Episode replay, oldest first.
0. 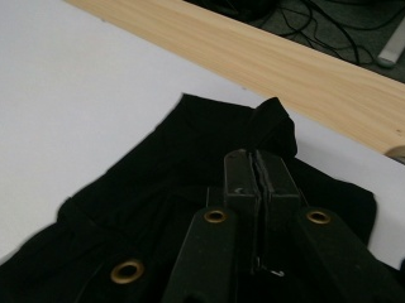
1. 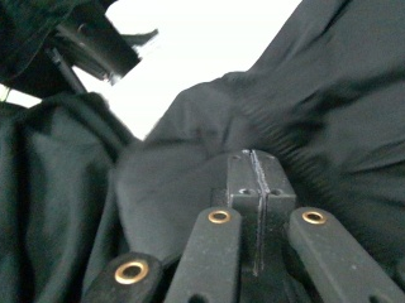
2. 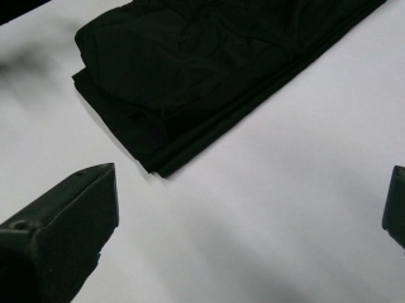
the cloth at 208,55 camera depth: 22 centimeters
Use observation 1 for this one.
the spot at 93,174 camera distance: 26 centimeters
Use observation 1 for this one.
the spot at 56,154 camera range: 28 centimeters
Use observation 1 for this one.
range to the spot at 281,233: 8 centimeters
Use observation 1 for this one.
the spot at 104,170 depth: 26 centimeters
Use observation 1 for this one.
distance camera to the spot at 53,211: 25 centimeters
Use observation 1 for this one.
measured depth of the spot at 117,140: 30 centimeters
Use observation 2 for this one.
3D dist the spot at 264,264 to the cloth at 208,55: 16 centimeters
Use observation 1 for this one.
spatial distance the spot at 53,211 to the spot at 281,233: 23 centimeters
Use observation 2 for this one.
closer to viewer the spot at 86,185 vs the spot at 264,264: the spot at 86,185
